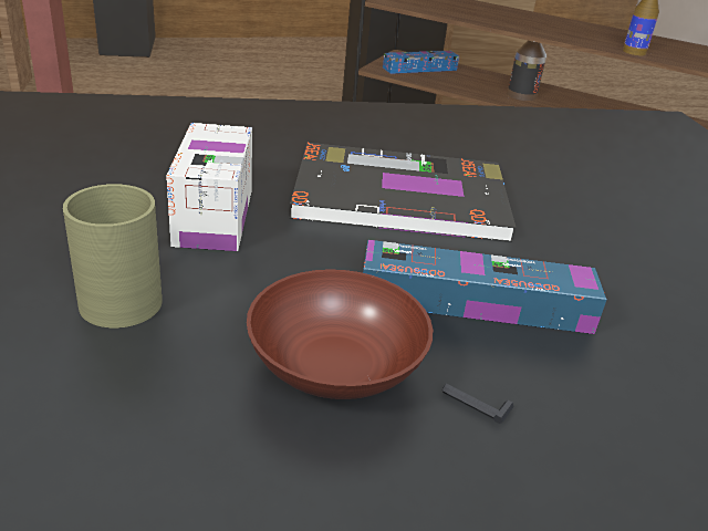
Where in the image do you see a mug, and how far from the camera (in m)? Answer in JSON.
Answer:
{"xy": [114, 253], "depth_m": 0.513}

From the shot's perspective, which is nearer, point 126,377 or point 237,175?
point 126,377

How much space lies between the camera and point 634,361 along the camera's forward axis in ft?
1.88

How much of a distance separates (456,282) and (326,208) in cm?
18.5

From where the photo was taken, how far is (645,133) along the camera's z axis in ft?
3.33

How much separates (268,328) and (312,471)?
0.13 m

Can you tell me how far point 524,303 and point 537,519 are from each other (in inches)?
7.90

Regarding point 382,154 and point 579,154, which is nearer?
point 382,154

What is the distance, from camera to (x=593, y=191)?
32.89 inches

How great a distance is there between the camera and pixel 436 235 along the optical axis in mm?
716

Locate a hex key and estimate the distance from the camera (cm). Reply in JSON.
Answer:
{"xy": [479, 404], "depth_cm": 50.5}

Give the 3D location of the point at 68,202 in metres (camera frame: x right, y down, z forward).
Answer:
(-0.213, -0.047, 0.522)

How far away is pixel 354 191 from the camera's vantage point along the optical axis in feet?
2.43

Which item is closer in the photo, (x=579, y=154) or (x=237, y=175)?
(x=237, y=175)

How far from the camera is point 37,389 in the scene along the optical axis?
0.49 m

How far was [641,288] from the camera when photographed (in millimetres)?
667

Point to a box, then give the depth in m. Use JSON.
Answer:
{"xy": [210, 187], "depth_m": 0.619}

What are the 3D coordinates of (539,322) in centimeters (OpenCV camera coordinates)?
(15.8, 4.9, 59.7)

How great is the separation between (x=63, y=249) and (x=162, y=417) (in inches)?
9.36

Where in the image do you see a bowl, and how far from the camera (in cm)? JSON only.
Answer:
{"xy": [339, 333], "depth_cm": 56.2}

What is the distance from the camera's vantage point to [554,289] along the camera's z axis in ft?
1.91
